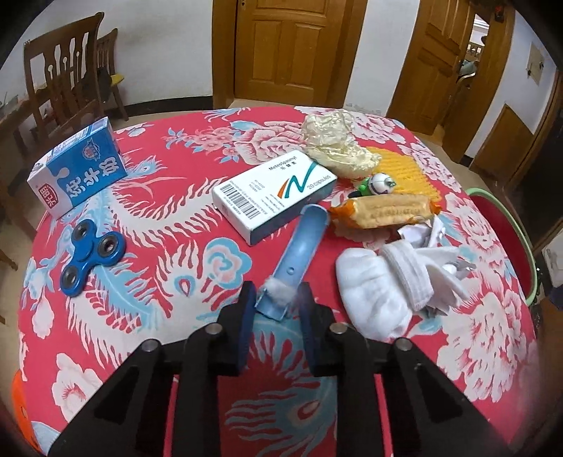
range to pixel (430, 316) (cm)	12.5
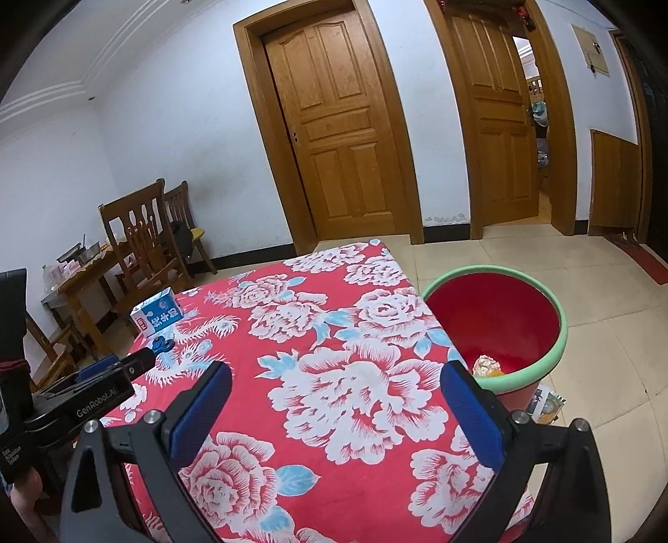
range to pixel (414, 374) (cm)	24.3
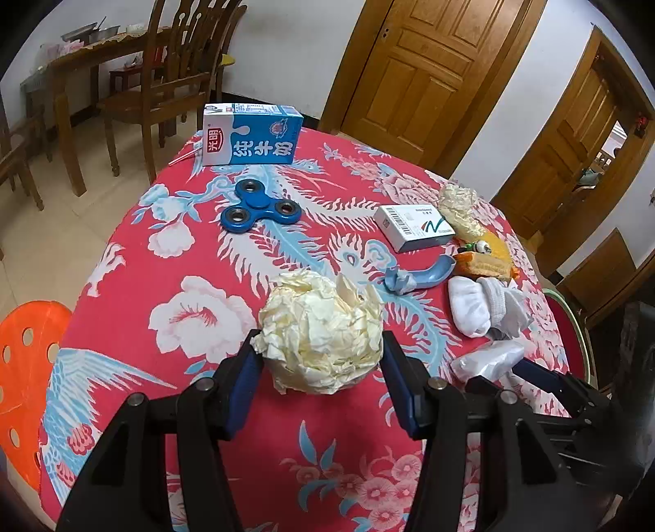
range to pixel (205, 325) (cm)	14.6
